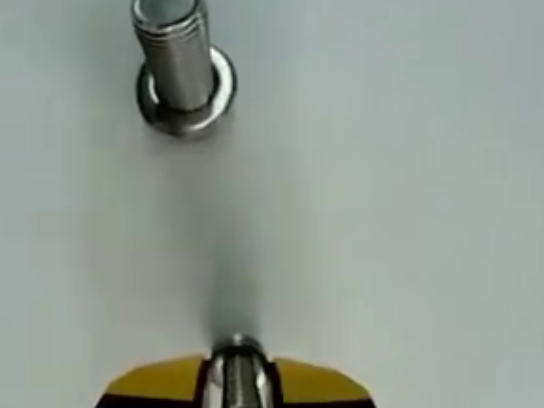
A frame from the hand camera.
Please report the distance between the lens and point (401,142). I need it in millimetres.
158 millimetres.
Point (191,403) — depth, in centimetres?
8.0 centimetres.
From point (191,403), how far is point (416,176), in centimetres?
12.1 centimetres.
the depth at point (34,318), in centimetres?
13.2 centimetres.
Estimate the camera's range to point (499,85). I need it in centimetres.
16.9 centimetres.
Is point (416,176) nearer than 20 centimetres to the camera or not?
Yes.
